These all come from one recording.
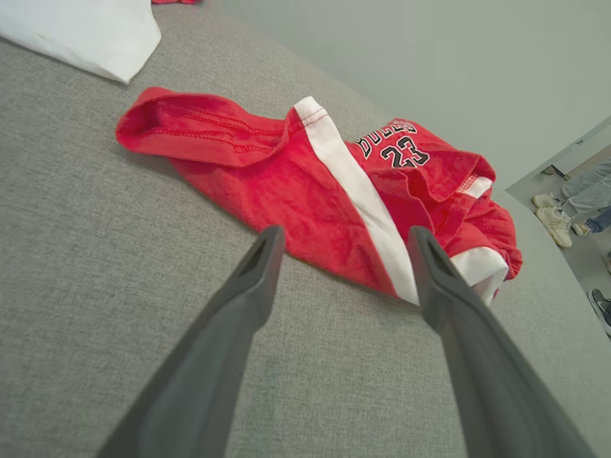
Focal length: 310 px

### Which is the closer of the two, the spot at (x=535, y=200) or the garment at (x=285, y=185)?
garment at (x=285, y=185)

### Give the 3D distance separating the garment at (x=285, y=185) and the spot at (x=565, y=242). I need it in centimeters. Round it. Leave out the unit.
194

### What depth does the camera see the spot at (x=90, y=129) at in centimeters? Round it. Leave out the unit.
17

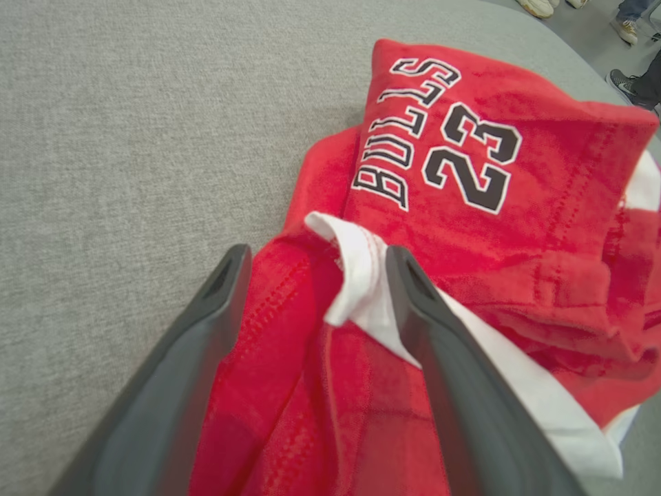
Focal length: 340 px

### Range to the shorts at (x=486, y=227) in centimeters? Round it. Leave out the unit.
13

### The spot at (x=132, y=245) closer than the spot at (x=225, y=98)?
Yes

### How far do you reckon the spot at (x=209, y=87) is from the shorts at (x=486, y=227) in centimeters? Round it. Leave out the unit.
14

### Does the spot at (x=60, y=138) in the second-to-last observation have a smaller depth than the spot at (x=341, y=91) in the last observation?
Yes

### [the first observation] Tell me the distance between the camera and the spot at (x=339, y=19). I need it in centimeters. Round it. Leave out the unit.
60

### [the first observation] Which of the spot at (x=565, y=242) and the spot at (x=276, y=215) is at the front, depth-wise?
spot at (x=276, y=215)

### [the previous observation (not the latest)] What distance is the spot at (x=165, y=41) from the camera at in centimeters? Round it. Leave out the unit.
24

